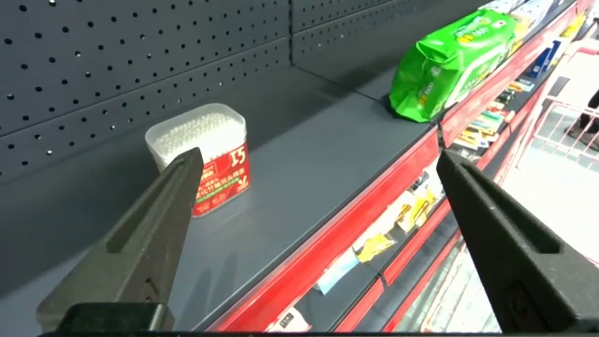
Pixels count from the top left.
[INFO] nearer item, the shelf tub at x=224, y=172 vs the green pack at x=449, y=61: the shelf tub
[INFO] how much farther the surface at x=417, y=189 is than the surface at x=19, y=289: 54 centimetres
[INFO] lens-to-surface at x=552, y=300 distance: 7 centimetres
